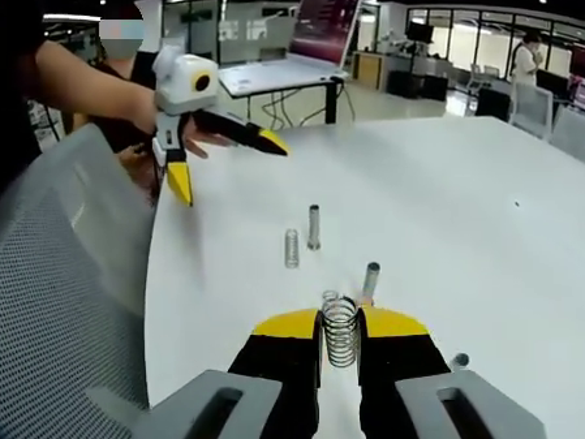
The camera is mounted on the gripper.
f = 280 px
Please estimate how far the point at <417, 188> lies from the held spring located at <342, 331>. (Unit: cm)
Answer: 38.8 centimetres
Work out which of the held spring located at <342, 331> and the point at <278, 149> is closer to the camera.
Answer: the held spring located at <342, 331>
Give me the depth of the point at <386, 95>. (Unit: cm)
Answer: 438.6 centimetres
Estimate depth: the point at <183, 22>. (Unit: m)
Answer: 4.338 metres
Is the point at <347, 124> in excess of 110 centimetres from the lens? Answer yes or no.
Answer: no
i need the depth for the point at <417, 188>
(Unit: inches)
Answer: 17.3 inches
